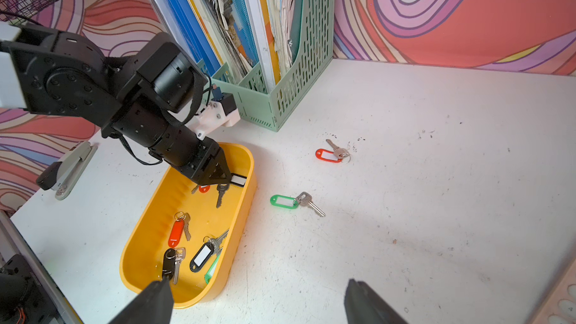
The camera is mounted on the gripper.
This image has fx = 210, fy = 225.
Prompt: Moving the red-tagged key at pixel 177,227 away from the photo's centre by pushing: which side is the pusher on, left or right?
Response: right

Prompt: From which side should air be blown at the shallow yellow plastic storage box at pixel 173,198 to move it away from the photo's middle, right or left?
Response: right

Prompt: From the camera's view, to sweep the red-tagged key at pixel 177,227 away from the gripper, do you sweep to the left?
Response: yes

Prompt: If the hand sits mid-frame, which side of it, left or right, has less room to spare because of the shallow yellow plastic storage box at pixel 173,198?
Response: left

